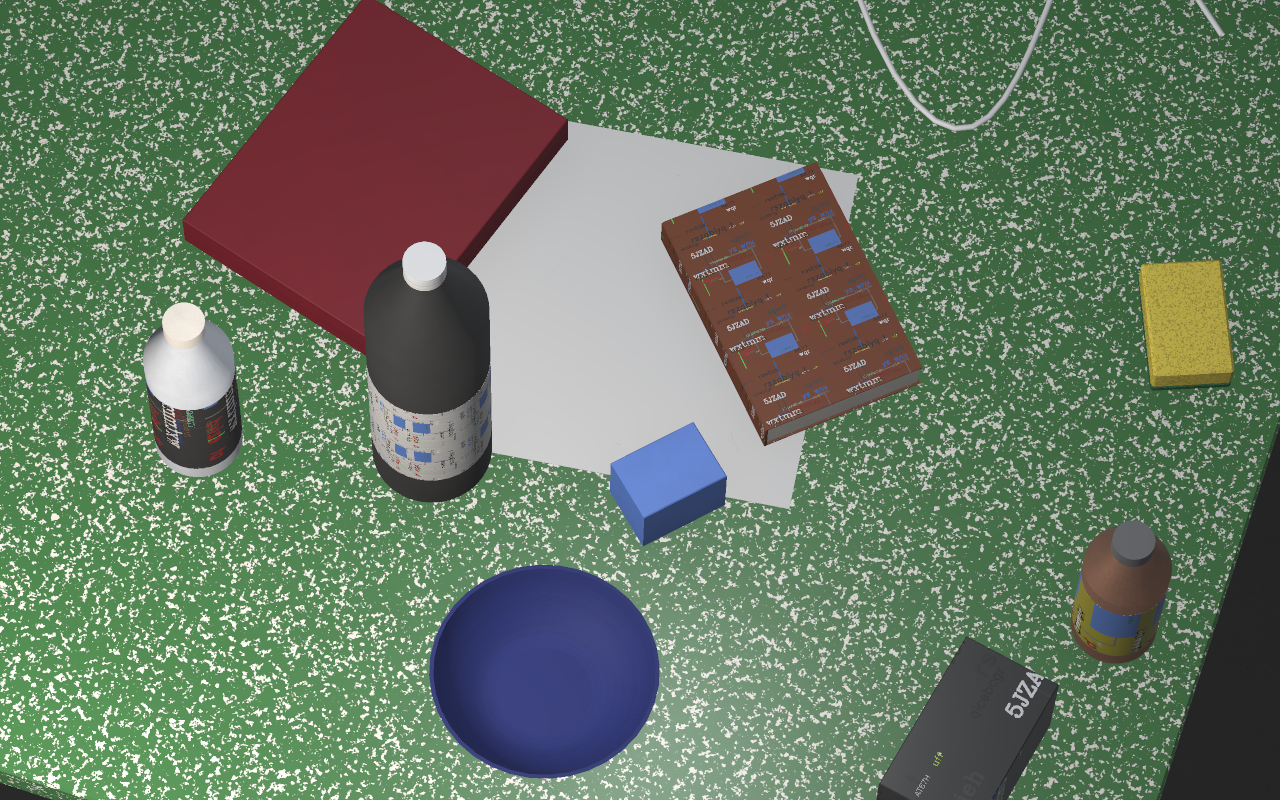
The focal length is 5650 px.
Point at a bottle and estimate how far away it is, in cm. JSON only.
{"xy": [193, 393], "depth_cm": 400.5}
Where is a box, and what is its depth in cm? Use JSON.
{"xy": [373, 168], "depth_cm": 420.1}
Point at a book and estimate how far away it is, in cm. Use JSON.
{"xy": [790, 303], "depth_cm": 416.8}
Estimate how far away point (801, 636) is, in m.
4.09
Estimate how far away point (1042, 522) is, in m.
4.13
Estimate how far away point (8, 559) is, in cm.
410.3
